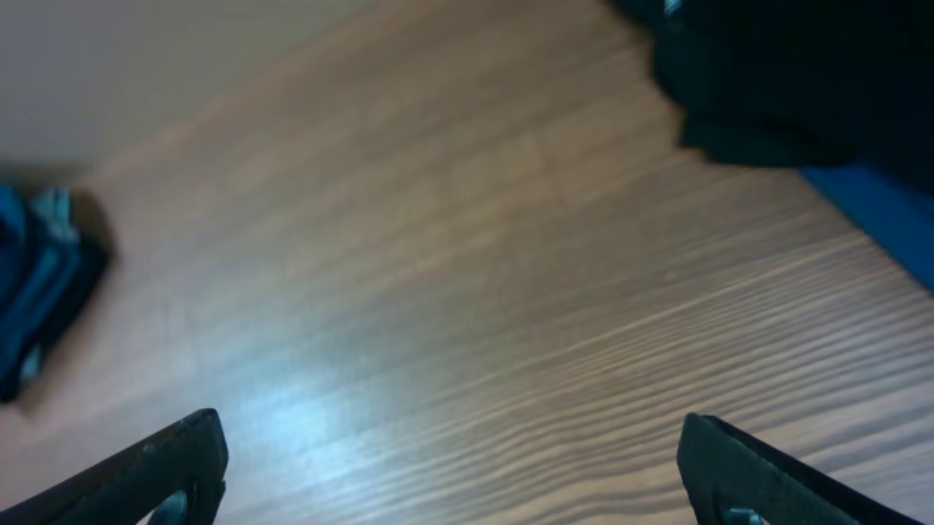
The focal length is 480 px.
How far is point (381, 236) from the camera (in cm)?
50.4
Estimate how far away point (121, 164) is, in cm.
68.9
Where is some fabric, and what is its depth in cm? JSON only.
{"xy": [796, 75], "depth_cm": 38.1}
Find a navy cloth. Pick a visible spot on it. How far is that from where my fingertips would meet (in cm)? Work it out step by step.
Where the fingertips would meet: at (461, 435), depth: about 9.5 cm
Navy cloth: at (886, 206), depth: about 36.0 cm
Ahead = object depth - fingertip depth = 36.0 - 9.5 = 26.5 cm
Right of the fingertips: about 32.6 cm
Down from the fingertips: about -7.7 cm
Distance = sqrt(ahead^2 + right^2 + down^2) = sqrt(26.5^2 + 32.6^2 + (-7.7)^2) = 42.7 cm
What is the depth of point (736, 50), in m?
0.405
